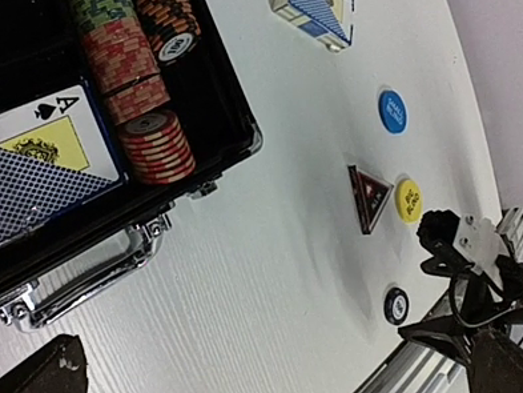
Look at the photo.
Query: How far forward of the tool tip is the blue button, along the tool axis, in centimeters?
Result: 41.3
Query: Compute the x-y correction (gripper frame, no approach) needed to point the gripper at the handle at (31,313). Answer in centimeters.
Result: left by 13.7, then down by 9.2
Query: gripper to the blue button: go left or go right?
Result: right
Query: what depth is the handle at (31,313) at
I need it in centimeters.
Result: 21.1
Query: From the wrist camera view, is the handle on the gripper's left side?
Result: Yes.
